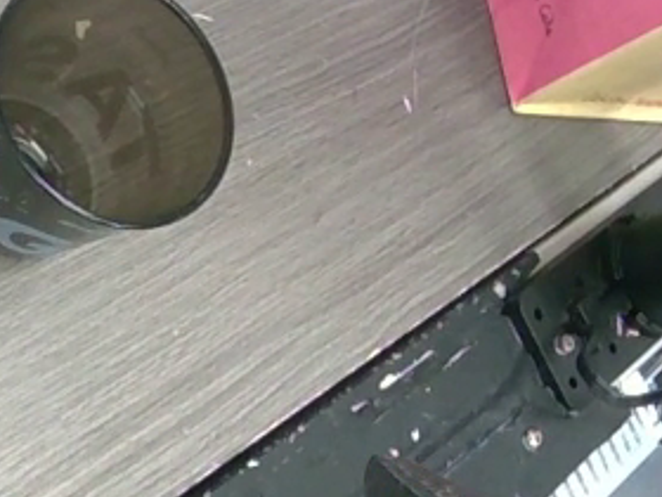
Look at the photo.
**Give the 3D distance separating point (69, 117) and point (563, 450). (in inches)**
12.4 inches

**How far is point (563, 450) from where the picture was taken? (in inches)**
21.9 inches, roughly.

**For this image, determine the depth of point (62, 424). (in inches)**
Point (62, 424) sits about 15.0 inches away.

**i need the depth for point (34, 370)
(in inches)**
I'd say 15.0 inches.

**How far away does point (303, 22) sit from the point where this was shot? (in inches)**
Maybe 20.5 inches.

